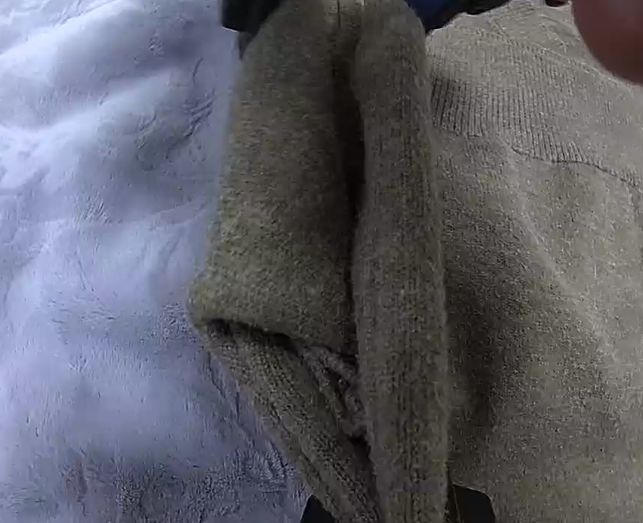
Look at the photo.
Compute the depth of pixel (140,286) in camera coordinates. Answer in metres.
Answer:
0.159m.
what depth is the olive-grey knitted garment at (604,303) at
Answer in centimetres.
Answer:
16.2cm.
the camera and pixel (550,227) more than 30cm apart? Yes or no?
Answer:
No.
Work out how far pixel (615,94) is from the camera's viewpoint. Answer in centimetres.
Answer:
23.3cm.
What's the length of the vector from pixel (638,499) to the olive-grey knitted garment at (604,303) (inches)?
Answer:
3.4in.
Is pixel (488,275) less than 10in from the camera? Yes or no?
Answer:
Yes.
